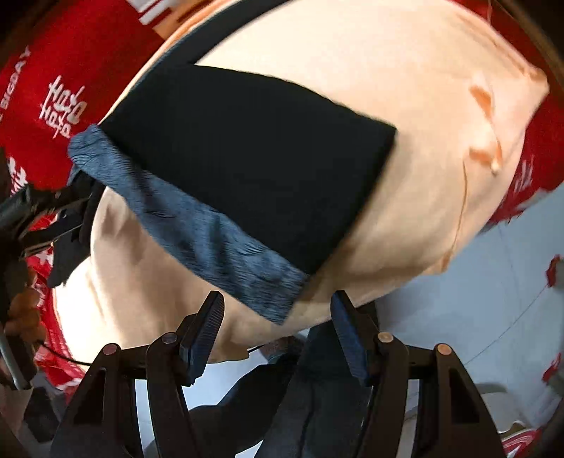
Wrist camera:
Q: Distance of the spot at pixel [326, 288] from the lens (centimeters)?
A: 12.3 cm.
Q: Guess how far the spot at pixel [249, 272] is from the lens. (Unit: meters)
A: About 0.128 m from the camera.
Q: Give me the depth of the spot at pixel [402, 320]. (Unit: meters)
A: 0.507 m.
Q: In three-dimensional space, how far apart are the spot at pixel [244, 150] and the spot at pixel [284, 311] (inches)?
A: Roughly 4.0 in.
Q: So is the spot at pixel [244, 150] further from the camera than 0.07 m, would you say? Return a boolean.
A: true
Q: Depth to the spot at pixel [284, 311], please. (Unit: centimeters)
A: Maybe 12.8 cm.
